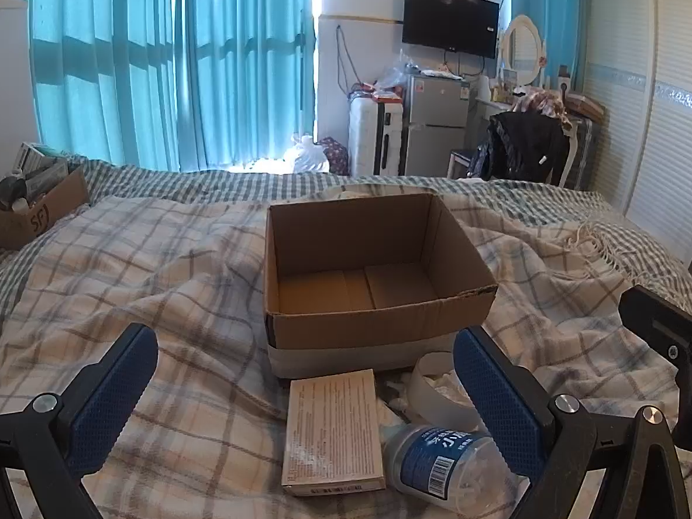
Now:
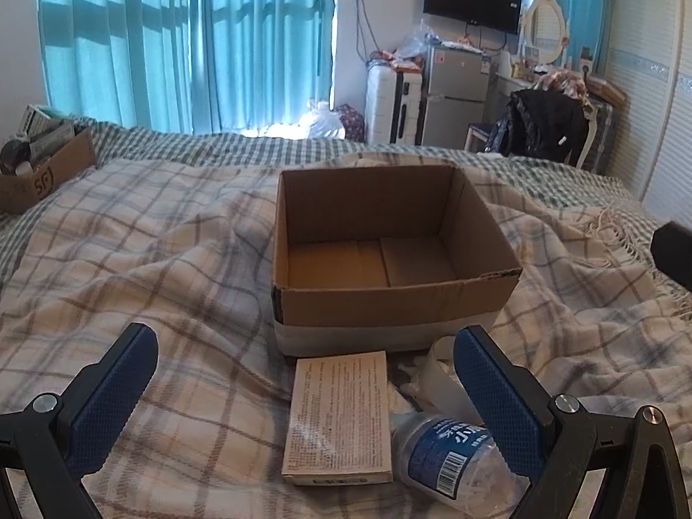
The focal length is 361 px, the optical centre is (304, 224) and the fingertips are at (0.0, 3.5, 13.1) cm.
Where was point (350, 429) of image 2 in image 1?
[343, 442]
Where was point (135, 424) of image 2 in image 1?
[143, 442]
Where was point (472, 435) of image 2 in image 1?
[458, 439]
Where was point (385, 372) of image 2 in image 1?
[373, 389]
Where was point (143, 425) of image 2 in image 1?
[150, 443]
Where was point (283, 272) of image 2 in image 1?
[274, 301]
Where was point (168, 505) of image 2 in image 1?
[177, 514]
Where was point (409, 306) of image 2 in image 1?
[394, 326]
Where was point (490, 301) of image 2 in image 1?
[469, 318]
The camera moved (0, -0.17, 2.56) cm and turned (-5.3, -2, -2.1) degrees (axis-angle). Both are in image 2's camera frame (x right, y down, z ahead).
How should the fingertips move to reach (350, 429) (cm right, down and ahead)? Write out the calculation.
In image 1: (343, 442)
Lens distortion: too large to triangulate
Estimated depth ≈ 22.2 cm
Right of the camera ≈ 3.3 cm
Down from the camera ≈ 14.4 cm
Offset = (right, down, depth) - fingertips = (3.3, 14.4, 22.2) - (0.0, 3.5, 13.1) = (3.3, 10.9, 9.1) cm
Is that point where the fingertips would close? no
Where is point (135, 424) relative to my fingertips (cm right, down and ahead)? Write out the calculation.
In image 1: (143, 442)
Lens distortion: too large to triangulate
Estimated depth ≈ 19.1 cm
Right of the camera ≈ -11.1 cm
Down from the camera ≈ 13.1 cm
Offset = (right, down, depth) - fingertips = (-11.1, 13.1, 19.1) - (0.0, 3.5, 13.1) = (-11.1, 9.6, 6.0) cm
Is that point where the fingertips would close? no
